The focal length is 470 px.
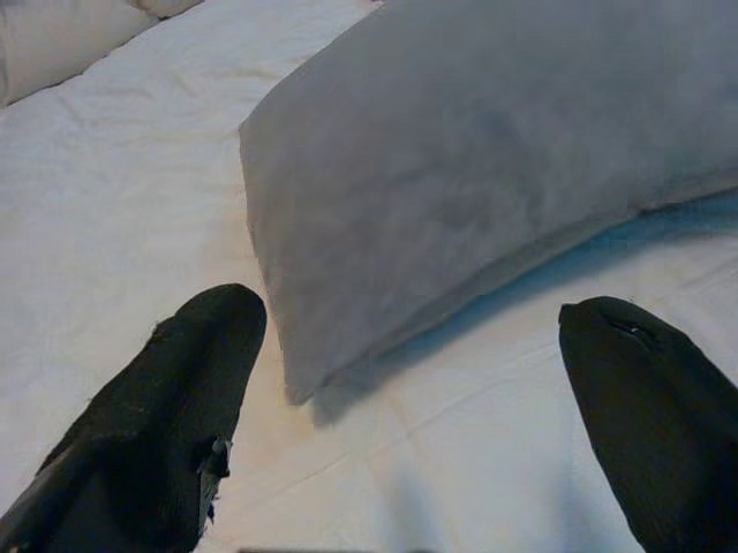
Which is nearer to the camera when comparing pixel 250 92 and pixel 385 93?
pixel 385 93

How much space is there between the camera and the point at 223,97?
0.620 metres

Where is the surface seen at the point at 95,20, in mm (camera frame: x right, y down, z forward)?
(-512, -477, 858)

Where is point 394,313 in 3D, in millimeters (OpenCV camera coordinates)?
(11, 19, 252)

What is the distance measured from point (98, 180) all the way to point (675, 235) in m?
0.601

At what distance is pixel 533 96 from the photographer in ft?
0.782

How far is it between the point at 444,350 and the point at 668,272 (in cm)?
14.6

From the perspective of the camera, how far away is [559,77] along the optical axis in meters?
0.238

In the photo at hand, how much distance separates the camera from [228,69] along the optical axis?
669 millimetres

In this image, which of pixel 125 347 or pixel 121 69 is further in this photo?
pixel 121 69

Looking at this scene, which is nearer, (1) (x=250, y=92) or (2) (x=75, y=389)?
(2) (x=75, y=389)

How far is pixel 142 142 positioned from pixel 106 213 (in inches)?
5.34

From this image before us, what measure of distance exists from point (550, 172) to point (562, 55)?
5.9cm

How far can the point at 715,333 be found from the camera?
0.861ft

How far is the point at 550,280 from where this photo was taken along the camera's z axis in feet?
0.996

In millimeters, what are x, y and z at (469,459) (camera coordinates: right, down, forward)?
(52, 97, 253)

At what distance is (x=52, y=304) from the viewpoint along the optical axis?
17.09 inches

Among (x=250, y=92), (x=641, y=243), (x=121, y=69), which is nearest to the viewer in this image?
(x=641, y=243)

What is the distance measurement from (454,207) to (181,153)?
42.7 centimetres

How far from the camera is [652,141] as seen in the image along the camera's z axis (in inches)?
9.54

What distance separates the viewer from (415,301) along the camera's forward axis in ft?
0.829

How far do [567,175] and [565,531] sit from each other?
17.6cm

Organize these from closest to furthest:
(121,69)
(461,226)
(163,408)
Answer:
(163,408), (461,226), (121,69)
